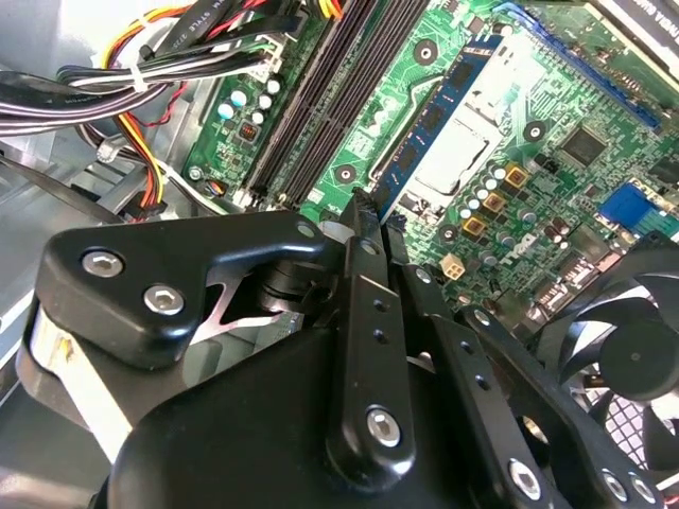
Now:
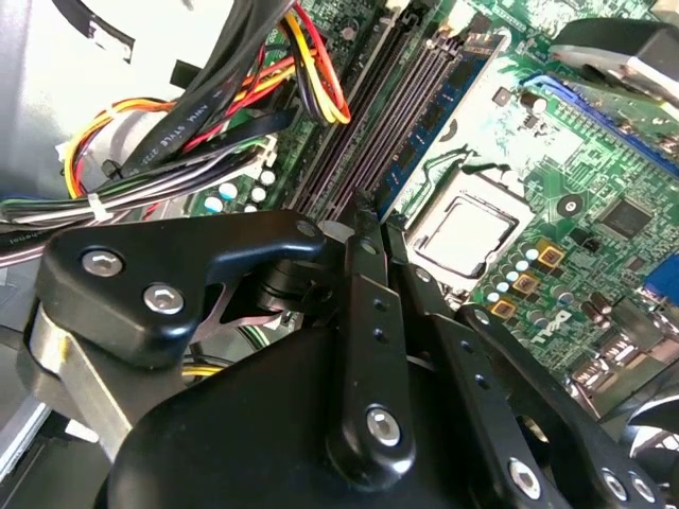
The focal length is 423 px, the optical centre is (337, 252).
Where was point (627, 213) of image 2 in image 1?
[584, 141]
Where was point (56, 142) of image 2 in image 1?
[91, 54]
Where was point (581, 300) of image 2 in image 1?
[545, 224]
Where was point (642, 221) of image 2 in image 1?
[597, 149]
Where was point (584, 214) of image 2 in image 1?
[546, 140]
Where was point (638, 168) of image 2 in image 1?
[594, 99]
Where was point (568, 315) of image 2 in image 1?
[532, 238]
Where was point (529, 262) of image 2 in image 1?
[498, 182]
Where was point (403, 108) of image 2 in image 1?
[391, 30]
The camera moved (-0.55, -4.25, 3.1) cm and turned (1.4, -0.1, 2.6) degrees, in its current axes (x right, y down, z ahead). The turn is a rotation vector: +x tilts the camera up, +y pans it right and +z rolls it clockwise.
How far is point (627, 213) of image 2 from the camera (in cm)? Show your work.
Match in image 1: (584, 141)
Lens distortion: small
Without the rotation = (584, 141) rotated by (-1.4, 0.1, -2.6) degrees = (578, 141)
Parallax in y = 141 - 213 = -72 px
Pixels from centre = 141 - 252 = -111 px
Depth = (focal length · move down - pixels from centre · move ahead) / parallax = (423 · (-4.25) - (-111) · 3.1) / (-72) = (-1797.75 - (-344.1)) / (-72) = -1453.65 / (-72) = 20.2 cm
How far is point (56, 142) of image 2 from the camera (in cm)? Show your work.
Match in image 1: (91, 54)
Lens distortion: small
Without the rotation = (91, 54) rotated by (-1.4, 0.1, -2.6) degrees = (86, 78)
Parallax in y = 78 - 142 = -64 px
Pixels from centre = 78 - 252 = -174 px
Depth = (focal length · move down - pixels from centre · move ahead) / parallax = (423 · (-4.25) - (-174) · 3.1) / (-64) = (-1797.75 - (-539.4)) / (-64) = -1258.35 / (-64) = 19.7 cm
